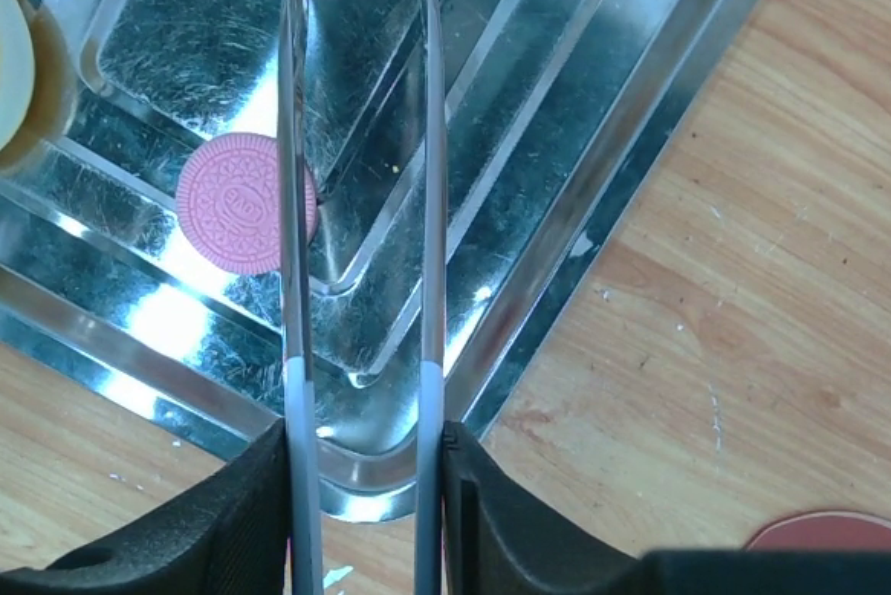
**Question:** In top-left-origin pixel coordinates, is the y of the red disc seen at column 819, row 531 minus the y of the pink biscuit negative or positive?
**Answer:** Positive.

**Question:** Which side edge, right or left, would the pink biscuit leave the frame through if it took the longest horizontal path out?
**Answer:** Right.

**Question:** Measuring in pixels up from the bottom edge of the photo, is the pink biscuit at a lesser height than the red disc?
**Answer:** No.

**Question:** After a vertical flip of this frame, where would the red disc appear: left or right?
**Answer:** Right.

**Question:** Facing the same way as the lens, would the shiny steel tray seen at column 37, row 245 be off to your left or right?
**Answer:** Left.

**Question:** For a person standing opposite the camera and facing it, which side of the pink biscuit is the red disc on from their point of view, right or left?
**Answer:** Left.

